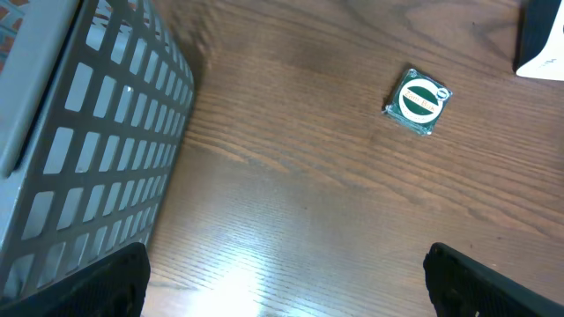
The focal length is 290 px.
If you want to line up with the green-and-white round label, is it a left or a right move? Right.
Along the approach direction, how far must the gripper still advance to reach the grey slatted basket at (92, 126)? 0.097 m.
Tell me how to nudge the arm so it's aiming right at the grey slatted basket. 0.119 m to the left, 0.013 m up.
